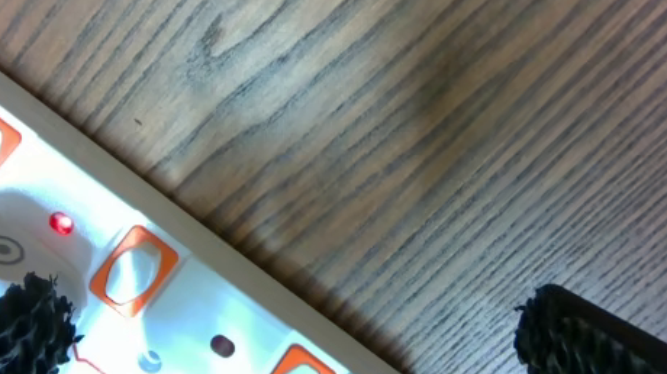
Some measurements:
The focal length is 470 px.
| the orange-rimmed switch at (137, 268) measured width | 2 cm |
